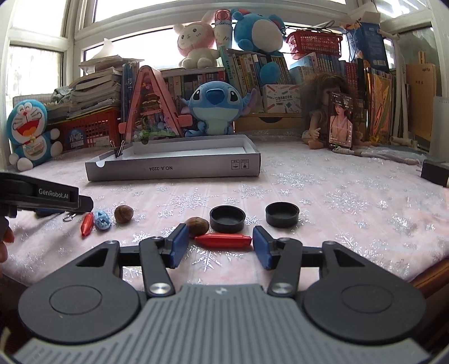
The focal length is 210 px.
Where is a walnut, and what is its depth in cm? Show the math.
Position in the image: (197, 226)
Opposite edges: (194, 217), (201, 235)
Size in the image = sqrt((201 - 194)^2 + (235 - 217)^2) = 19 px
True size ≈ 1.6 cm
Depth = focal length * true size / size in the image = 210 * 1.6 / 19 = 17.7 cm
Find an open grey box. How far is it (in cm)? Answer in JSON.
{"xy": [174, 169], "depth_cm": 31.6}
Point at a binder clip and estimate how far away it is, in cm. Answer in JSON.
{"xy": [120, 151], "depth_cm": 44.6}
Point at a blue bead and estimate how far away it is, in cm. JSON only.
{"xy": [102, 220], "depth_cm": 18.2}
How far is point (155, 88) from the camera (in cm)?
50.6
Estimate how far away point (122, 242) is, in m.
0.166
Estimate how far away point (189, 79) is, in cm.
64.8
